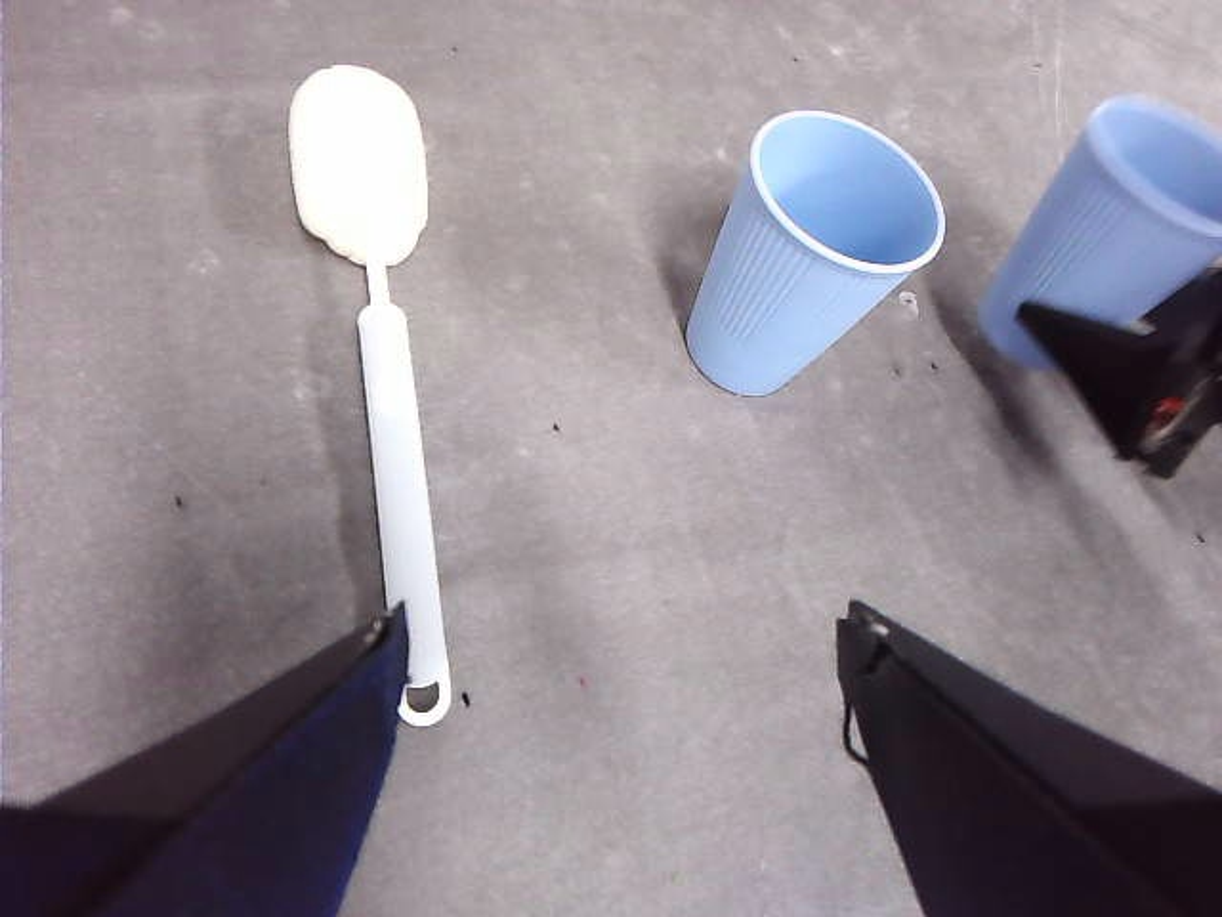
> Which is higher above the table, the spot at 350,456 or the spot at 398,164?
the spot at 398,164
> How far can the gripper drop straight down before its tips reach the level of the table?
~19.0 centimeters
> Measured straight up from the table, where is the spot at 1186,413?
~9.0 centimeters
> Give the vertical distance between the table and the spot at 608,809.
~0.0 centimeters
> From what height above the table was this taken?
~31.3 centimeters
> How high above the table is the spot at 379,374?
~2.0 centimeters
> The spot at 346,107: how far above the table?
~5.3 centimeters
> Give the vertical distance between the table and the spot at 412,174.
~3.7 centimeters
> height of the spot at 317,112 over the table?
~4.9 centimeters
